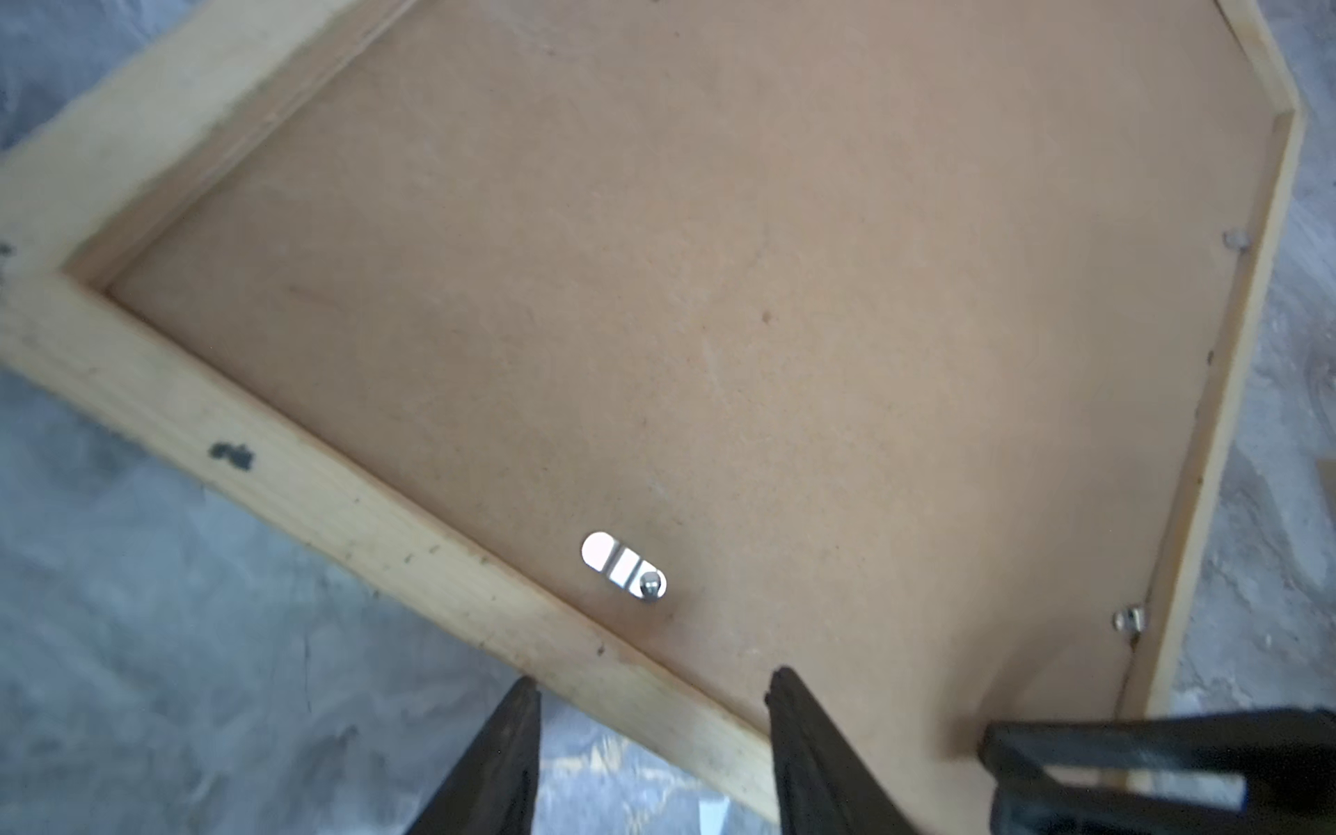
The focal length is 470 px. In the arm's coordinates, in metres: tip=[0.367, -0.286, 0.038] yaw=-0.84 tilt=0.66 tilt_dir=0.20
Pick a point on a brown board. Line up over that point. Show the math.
Brown board: at (772, 288)
Spot straight below the gripper: (630, 679)
Error right in the picture ≈ 0.045 m
Error up in the picture ≈ 0.092 m
Picture right, in the arm's axes = (cos(yaw), sin(yaw)) = (cos(-0.84), sin(-0.84)) = (0.667, -0.745)
Picture up, in the arm's axes = (-sin(yaw), cos(yaw)) = (0.745, 0.667)
Move = error right * picture right + error up * picture up = 0.045 * (0.667, -0.745) + 0.092 * (0.745, 0.667) = (0.099, 0.028) m
Goal = tip + move = (0.367, -0.286) + (0.099, 0.028) = (0.466, -0.258) m
Length of the move = sqrt(0.099^2 + 0.028^2) = 0.103 m
Already lined up (within 0.02 m)? 0.103 >= 0.02, so no
